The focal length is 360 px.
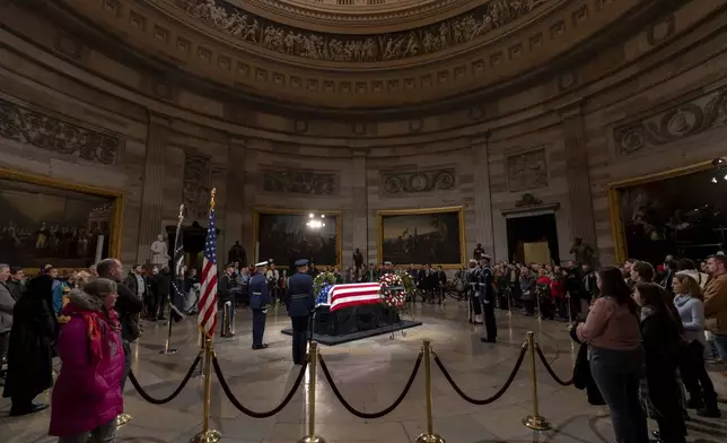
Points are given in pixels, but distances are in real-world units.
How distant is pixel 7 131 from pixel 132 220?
4.68 metres

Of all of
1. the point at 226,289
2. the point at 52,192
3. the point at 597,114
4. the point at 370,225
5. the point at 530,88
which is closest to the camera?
the point at 226,289

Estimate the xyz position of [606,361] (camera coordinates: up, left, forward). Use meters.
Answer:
(-1.22, -2.13, 3.15)

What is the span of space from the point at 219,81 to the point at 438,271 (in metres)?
13.9

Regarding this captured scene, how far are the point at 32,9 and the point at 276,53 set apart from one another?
33.4ft

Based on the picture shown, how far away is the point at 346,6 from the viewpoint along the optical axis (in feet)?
70.0

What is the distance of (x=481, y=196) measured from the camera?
18688 mm

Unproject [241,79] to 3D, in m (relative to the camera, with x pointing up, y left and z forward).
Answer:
(7.39, 6.39, 18.77)

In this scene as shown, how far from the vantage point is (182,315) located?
34.3 ft

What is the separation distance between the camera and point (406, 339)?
28.7ft

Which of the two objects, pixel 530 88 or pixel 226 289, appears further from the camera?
pixel 530 88

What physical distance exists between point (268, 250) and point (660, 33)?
18459 mm

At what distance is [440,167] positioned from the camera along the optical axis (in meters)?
20.0

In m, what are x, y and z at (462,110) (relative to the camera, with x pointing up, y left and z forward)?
(6.12, -5.44, 19.81)

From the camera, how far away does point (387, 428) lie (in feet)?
13.7

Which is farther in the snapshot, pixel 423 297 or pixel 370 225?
pixel 370 225

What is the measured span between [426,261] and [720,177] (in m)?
12.0

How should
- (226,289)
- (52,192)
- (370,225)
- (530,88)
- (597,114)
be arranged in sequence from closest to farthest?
(226,289) < (52,192) < (597,114) < (530,88) < (370,225)

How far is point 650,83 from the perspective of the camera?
12766mm

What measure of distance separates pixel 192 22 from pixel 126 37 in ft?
11.3

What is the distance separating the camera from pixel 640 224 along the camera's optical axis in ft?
42.2

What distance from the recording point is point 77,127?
516 inches

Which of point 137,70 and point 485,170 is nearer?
point 137,70
